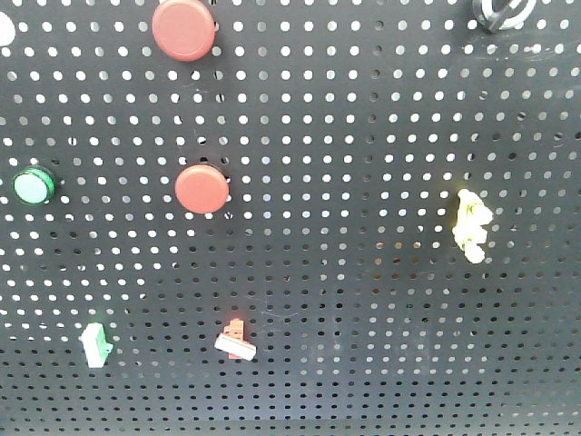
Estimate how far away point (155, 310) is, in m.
0.40
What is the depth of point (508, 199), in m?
0.36
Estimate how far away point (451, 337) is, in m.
0.42
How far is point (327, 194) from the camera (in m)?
0.36
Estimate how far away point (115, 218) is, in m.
0.36
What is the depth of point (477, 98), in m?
0.33
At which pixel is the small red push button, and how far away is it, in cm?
(201, 189), 32.6 cm
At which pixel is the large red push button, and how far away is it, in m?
(185, 31), 0.280 m
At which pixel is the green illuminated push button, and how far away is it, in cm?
(34, 185), 33.3 cm
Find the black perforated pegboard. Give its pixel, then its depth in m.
(332, 217), 0.366 m
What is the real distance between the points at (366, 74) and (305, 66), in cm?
4.4
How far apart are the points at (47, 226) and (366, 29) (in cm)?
29.0
